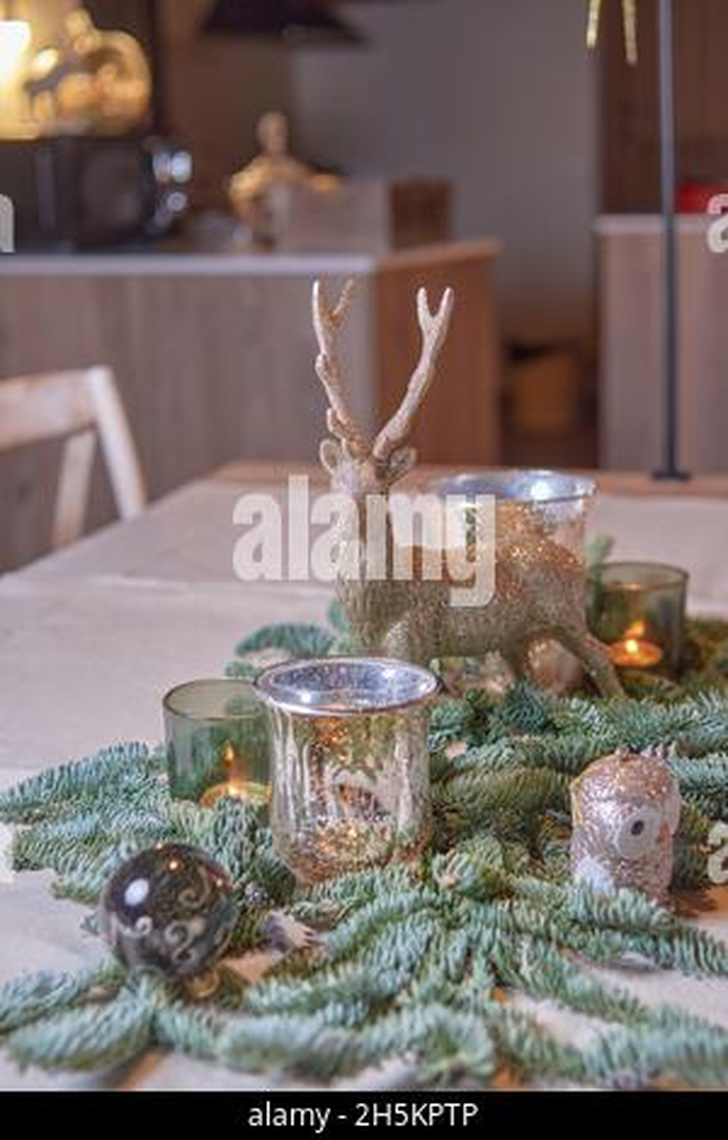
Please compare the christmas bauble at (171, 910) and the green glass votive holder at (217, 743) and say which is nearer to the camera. the christmas bauble
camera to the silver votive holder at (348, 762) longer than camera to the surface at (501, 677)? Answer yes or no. no
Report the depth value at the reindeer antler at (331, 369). 152.3 cm
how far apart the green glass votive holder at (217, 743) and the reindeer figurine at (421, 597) 15.5 cm
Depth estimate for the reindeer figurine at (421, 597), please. 158.8 cm
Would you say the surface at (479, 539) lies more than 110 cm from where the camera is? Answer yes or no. yes
